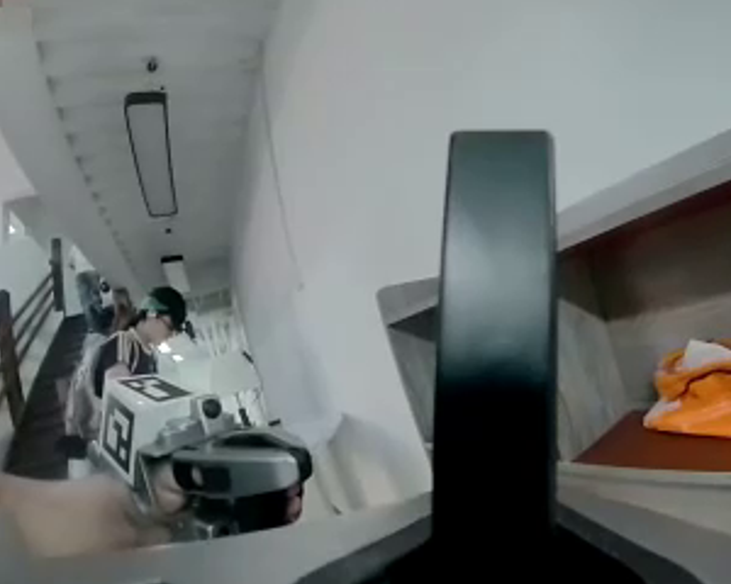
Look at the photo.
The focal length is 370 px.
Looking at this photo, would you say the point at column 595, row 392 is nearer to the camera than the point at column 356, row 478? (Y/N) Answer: Y
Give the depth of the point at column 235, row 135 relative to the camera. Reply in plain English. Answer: The depth is 2.64 m.
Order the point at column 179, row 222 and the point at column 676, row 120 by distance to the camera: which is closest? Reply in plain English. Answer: The point at column 676, row 120, by the look of it.
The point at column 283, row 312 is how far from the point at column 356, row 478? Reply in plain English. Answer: About 0.97 m apart.
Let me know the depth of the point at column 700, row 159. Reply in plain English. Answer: Looks like 0.23 m.
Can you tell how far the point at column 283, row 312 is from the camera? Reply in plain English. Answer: I'd estimate 2.14 m.
